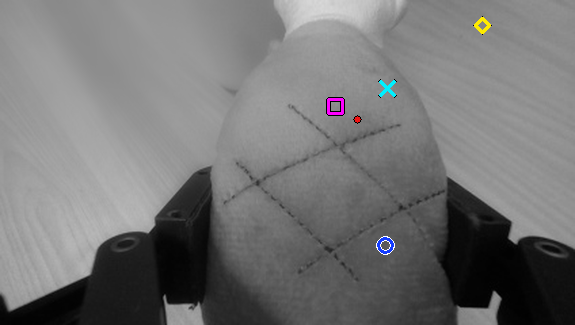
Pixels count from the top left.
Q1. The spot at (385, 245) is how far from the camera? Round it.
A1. About 0.07 meters

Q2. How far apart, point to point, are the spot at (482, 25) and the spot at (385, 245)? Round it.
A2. About 0.27 meters

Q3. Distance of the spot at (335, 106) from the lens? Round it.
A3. About 0.07 meters

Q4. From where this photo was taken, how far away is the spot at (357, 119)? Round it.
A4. About 0.07 meters

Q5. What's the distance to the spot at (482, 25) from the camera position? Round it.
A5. About 0.25 meters

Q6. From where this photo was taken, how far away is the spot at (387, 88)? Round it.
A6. About 0.08 meters

